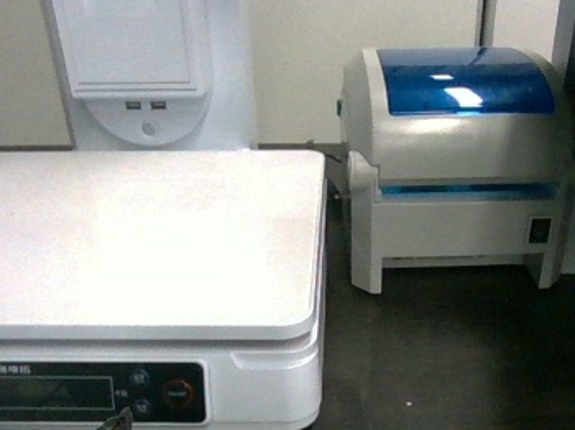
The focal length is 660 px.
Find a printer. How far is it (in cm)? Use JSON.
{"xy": [459, 135], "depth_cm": 48.6}
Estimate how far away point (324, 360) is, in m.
0.478
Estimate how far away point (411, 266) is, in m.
0.593
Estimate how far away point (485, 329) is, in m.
0.509
